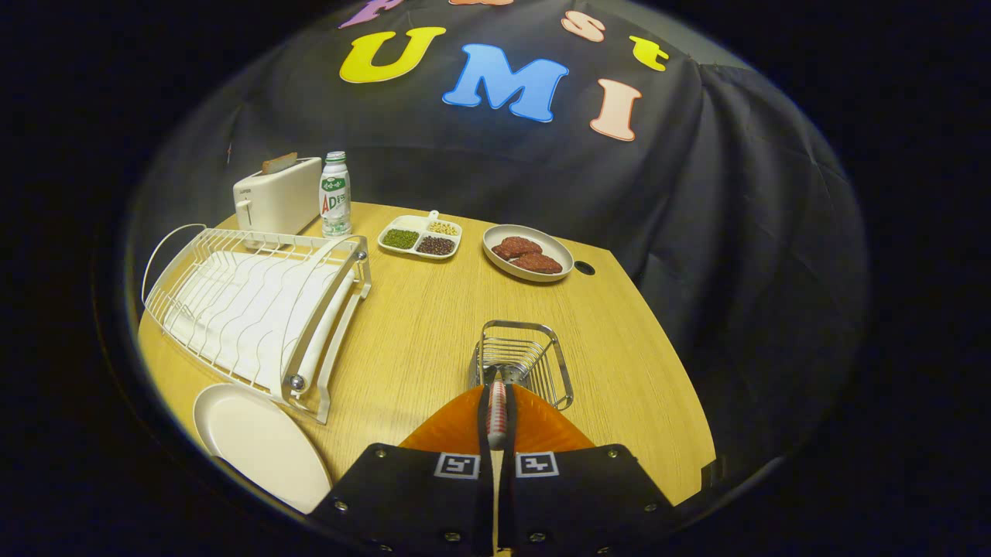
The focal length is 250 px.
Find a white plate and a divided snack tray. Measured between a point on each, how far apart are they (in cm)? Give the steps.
White plate: at (500, 230), depth: about 56.8 cm
Divided snack tray: at (411, 223), depth: about 51.7 cm
Offset in the image plane: about 19.6 cm
Depth offset = 56.8 - 51.7 = 5.1 cm
Total distance = sqrt(offset in the image plane^2 + depth offset^2) = sqrt(19.6^2 + 5.1^2) = 20.3 cm
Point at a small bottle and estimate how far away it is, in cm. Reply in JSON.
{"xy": [335, 180], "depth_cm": 33.0}
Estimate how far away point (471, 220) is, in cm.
62.4
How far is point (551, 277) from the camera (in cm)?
45.8
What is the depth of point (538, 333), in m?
0.352
